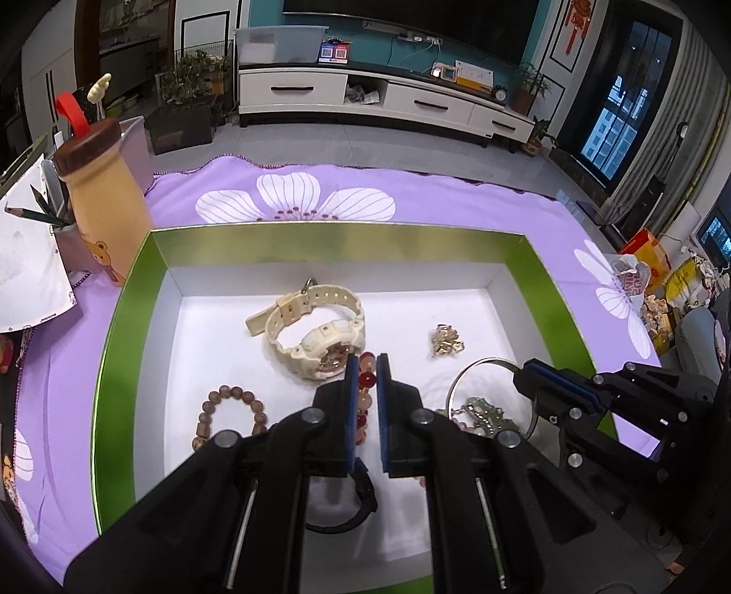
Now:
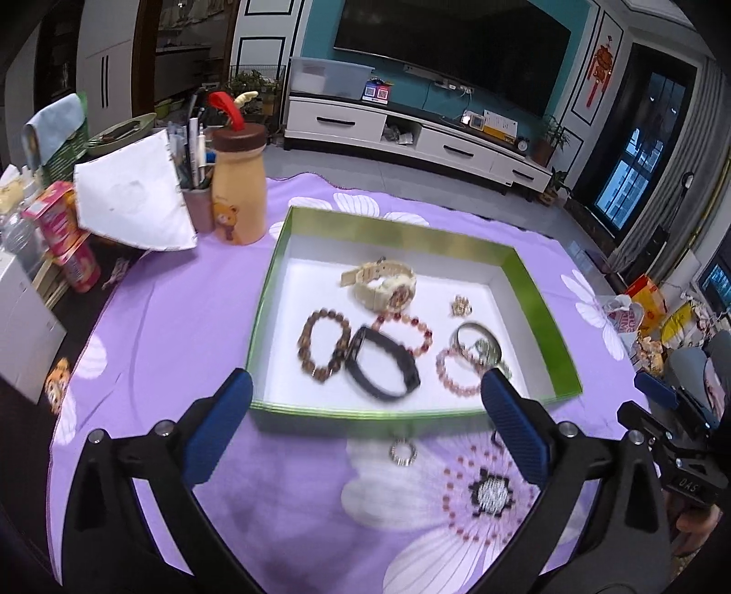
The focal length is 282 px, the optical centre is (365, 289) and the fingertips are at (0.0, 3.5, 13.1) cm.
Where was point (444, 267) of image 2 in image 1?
[414, 277]
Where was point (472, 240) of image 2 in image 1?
[459, 232]
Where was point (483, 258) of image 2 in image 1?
[476, 255]
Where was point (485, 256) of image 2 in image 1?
[480, 251]
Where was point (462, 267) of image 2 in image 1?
[443, 271]
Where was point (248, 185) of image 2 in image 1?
[111, 207]
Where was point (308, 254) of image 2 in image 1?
[205, 290]
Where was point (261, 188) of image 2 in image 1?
[133, 205]
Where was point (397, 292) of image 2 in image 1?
[330, 353]
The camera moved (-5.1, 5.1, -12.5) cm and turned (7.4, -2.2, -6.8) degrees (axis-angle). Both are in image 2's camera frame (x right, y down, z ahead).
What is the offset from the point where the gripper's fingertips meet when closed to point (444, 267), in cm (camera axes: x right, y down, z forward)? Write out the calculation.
In image 1: (414, 277)
Lens distortion: small
Without the rotation = (414, 277) rotated by (-7.4, 2.2, 6.8) degrees = (424, 320)
Disparity in y = 320 - 267 = 53 px
Pixels from centre = 320 - 289 = 31 px
Depth = (focal length * move down - pixels from centre * move ahead) / disparity = (282 * 5.1 - 31 * (-12.5)) / 53 = (1438.2 - (-387.5)) / 53 = 1825.7 / 53 = 34.4 cm
Right of the camera: about 10.0 cm
Down from the camera: about -2.7 cm
Offset = (right, down, depth) - fingertips = (10.0, -2.7, 34.4) - (0.0, 3.5, 13.1) = (10.0, -6.2, 21.3) cm
Would the fingertips close on that exact spot? no
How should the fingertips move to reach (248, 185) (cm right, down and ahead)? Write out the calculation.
In image 1: (111, 207)
Lens distortion: too large to triangulate
Estimated depth: about 27.6 cm
Right of the camera: about -12.9 cm
Down from the camera: about -11.5 cm
Offset = (right, down, depth) - fingertips = (-12.9, -11.5, 27.6) - (0.0, 3.5, 13.1) = (-12.9, -15.0, 14.5) cm
Would the fingertips close on that exact spot? no
